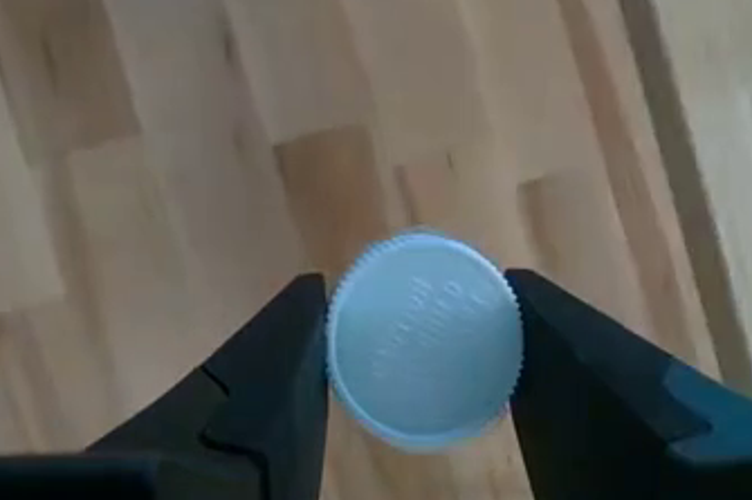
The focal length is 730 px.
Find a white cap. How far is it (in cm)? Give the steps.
Pixel: (423, 319)
Edges: (425, 232), (425, 449)
Size in pixels = 449 - 232 = 217 px
Actual size: about 2.8 cm
Distance = focal length * actual size / size in pixels = 730 * 2.8 / 217 = 9.4 cm
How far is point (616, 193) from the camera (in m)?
0.31
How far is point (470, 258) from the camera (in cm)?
9.5
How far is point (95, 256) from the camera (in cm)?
26.9
